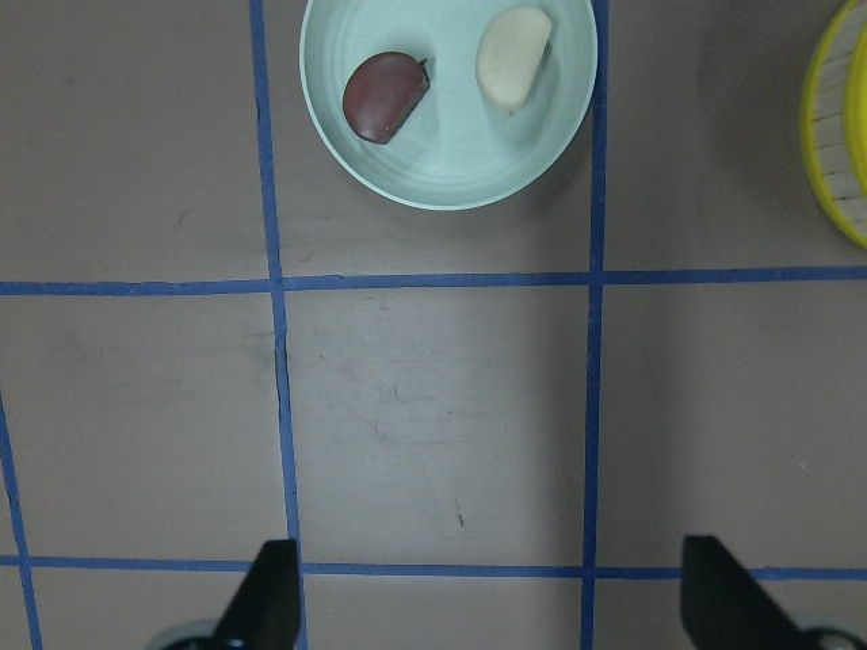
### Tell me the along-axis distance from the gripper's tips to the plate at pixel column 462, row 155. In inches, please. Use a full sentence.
Along where the gripper points, the separation between its tips and the plate is 12.1 inches.

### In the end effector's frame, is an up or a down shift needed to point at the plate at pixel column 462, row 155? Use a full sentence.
In gripper coordinates, pointing straight at the plate at pixel column 462, row 155 requires the gripper to move up.

